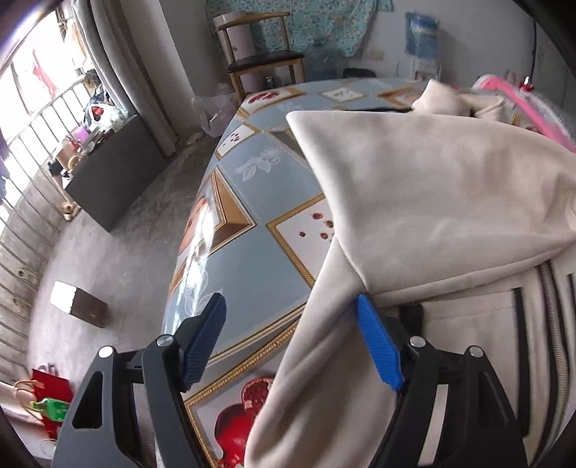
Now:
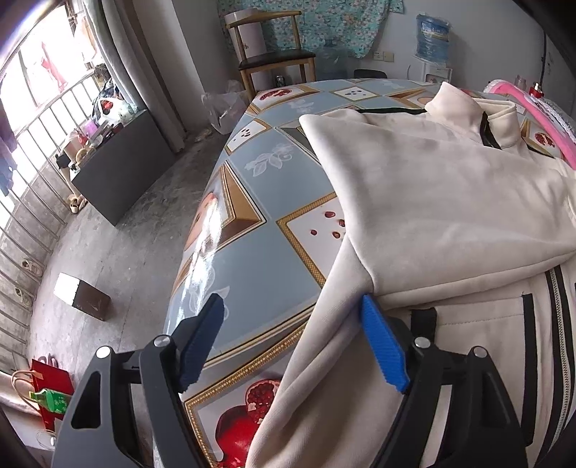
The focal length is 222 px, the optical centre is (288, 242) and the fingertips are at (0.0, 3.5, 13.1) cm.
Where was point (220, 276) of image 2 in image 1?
[214, 279]
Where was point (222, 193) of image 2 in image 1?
[213, 198]
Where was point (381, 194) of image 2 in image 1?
[368, 194]
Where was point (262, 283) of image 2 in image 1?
[253, 285]
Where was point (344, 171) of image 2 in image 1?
[331, 173]
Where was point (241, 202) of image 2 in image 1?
[231, 206]
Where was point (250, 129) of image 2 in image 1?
[239, 133]
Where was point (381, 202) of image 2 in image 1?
[369, 201]
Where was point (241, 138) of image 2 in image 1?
[231, 143]
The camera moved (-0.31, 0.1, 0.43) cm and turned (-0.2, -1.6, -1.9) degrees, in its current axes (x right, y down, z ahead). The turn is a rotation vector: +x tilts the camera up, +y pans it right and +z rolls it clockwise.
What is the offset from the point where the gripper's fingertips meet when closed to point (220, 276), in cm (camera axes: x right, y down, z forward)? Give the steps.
In image 1: (214, 279)
Lens distortion: small
Corrected for the turn = (214, 279) rotated by (0.2, 1.6, 1.9) degrees = (220, 276)
Shift in x = 220 - 220 = 0 px, too small to triangulate
Depth by eye ~ 15.6 cm
Right of the camera ~ -4.9 cm
Down from the camera ~ 2.5 cm
Offset = (right, down, depth) - fingertips = (-4.9, 2.5, 15.6) - (0.0, 3.5, 13.1) = (-4.9, -1.0, 2.5) cm
Would the fingertips close on that exact spot? no
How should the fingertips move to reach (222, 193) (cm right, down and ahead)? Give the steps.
In image 1: (213, 198)
Lens distortion: small
Corrected for the turn = (213, 198) rotated by (0.2, 1.6, 1.9) degrees = (221, 195)
Shift in y = 195 - 193 = 2 px, too small to triangulate
Depth by eye ~ 21.3 cm
Right of the camera ~ -6.6 cm
Down from the camera ~ -4.9 cm
Offset = (right, down, depth) - fingertips = (-6.6, -4.9, 21.3) - (0.0, 3.5, 13.1) = (-6.6, -8.4, 8.2) cm
Would the fingertips close on that exact spot? no
